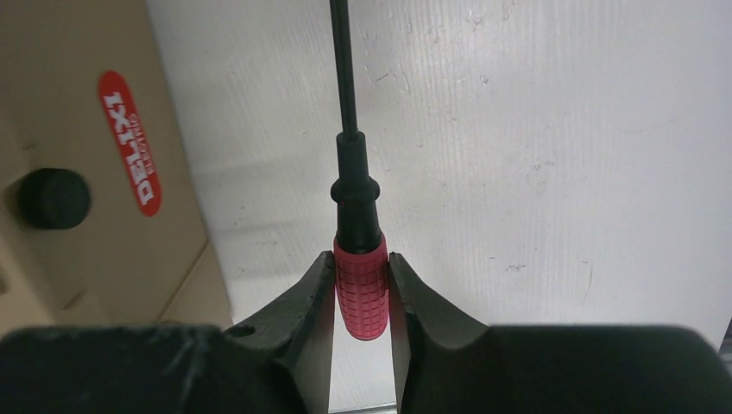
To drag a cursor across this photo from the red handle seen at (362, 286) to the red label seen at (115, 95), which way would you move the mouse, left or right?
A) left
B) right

A

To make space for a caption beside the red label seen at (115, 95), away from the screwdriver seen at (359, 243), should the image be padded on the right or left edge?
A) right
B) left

B

